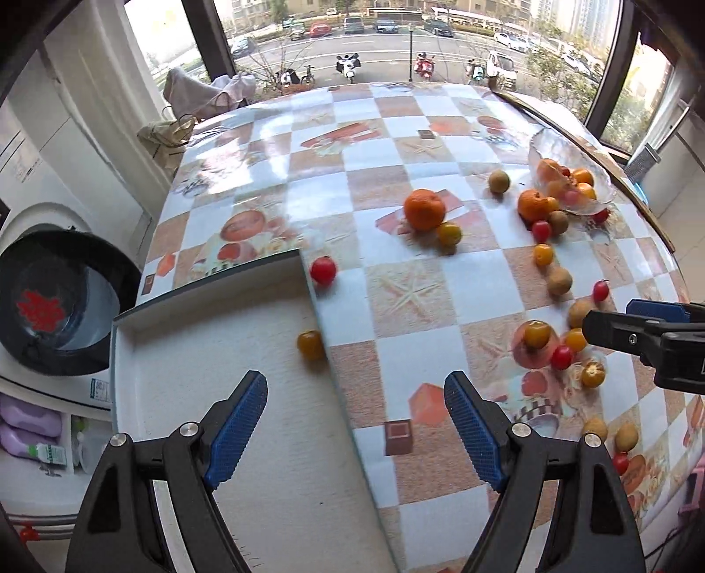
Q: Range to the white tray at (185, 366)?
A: ~7.8 inches
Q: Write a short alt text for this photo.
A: Black robot grippers with blue pads reach over a checkered table scattered with small fruits beside a window.
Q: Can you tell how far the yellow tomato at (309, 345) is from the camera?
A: ~7.4 inches
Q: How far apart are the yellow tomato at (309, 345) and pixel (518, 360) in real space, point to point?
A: ~6.4 inches
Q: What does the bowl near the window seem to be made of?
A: Clear glass or plastic
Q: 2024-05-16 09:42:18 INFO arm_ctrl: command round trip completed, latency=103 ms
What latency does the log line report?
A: 103 ms
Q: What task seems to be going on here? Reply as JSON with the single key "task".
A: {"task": "picking up small fruits and sorting them"}
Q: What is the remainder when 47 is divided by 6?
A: 5
